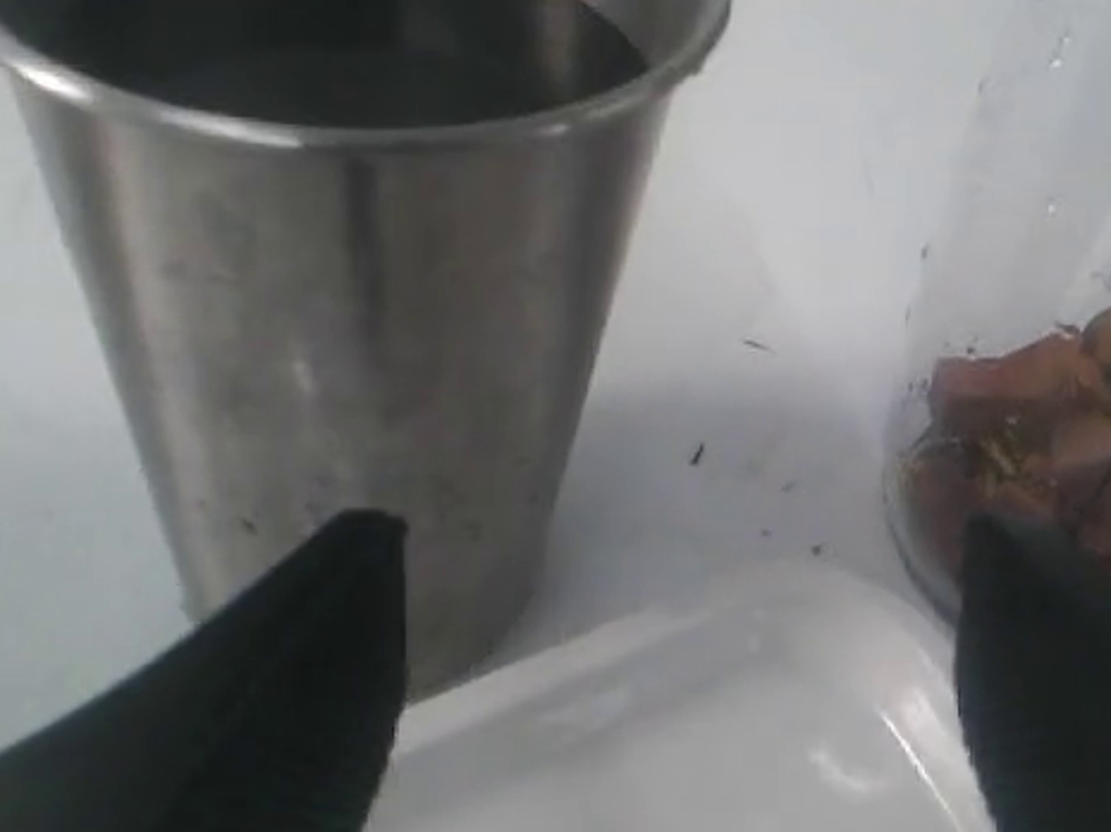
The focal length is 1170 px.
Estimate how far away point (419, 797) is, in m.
0.182
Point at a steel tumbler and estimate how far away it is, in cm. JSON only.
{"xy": [342, 223], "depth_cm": 11.9}
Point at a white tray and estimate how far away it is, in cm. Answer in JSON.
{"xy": [691, 756], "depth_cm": 19.4}
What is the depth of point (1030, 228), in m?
0.183
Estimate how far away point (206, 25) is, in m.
0.171
